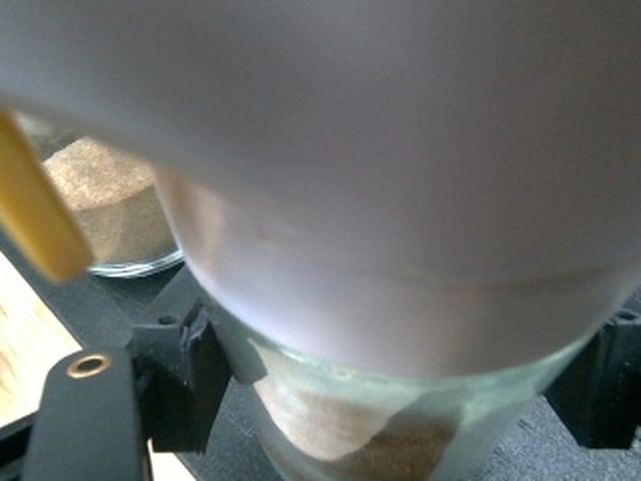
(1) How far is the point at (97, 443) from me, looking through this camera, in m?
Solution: 0.051m
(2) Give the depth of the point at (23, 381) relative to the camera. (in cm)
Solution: 36.4cm
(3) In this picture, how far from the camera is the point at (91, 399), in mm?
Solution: 57mm
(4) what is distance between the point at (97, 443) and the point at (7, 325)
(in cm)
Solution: 43.6cm
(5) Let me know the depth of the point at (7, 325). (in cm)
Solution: 40.0cm
